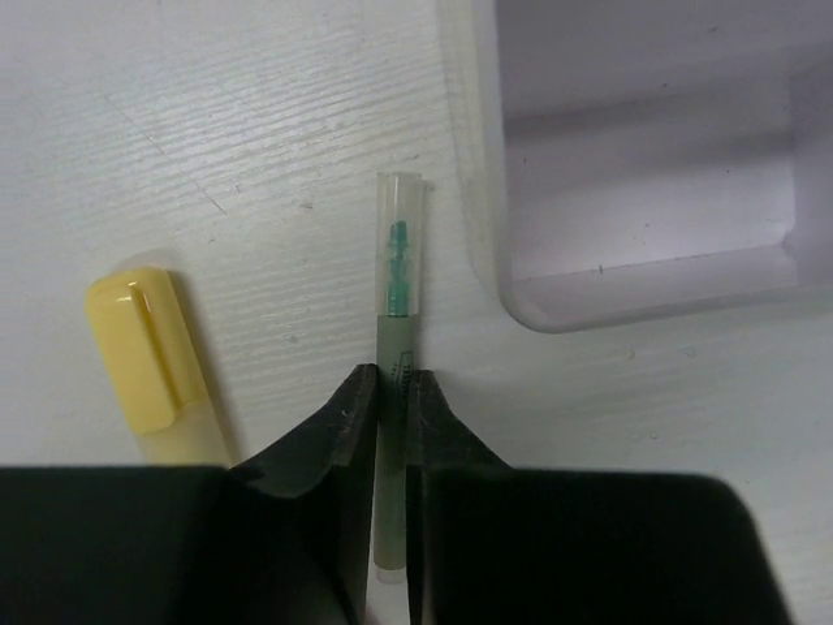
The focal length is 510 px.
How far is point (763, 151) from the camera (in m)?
0.14
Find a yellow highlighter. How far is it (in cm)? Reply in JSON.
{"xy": [134, 313], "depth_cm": 13.6}
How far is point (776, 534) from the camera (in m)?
0.15
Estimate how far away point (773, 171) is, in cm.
13.6
